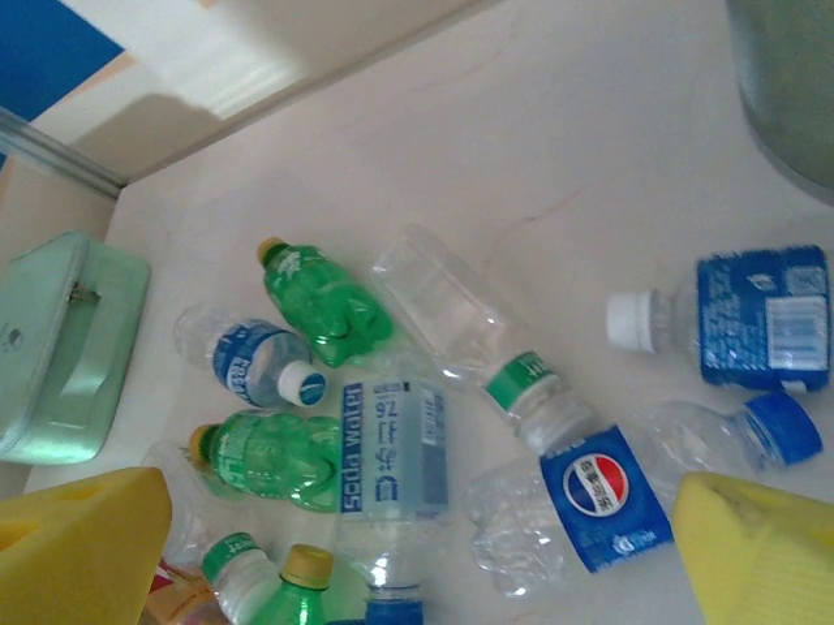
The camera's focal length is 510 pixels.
Best lateral move for the gripper to clear the Pepsi bottle at x=587, y=501: left.
Gripper direction (vertical, image) to get closer to the Pepsi bottle at x=587, y=501: down.
To place the white-capped blue-labelled bottle at x=743, y=319 at the Pepsi bottle at x=587, y=501, the robot would have to move it horizontally to the left in the image.
Looking at the image, the white-capped blue-labelled bottle at x=743, y=319 is positioned relative to the Pepsi bottle at x=587, y=501 in this vertical direction: up.
